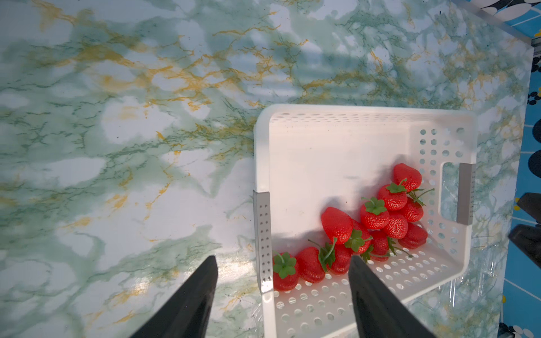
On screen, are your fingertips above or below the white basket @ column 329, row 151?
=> Below.
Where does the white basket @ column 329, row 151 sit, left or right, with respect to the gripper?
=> Right.
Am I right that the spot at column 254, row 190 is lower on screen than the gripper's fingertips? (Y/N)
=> N.
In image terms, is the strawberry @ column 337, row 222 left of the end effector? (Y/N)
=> N.
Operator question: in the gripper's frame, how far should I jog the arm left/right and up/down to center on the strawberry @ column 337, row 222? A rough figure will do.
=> 8 cm to the right, 10 cm down.
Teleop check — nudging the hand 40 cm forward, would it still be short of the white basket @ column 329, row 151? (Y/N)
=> N.
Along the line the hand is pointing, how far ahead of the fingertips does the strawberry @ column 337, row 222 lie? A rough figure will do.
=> 13 cm.
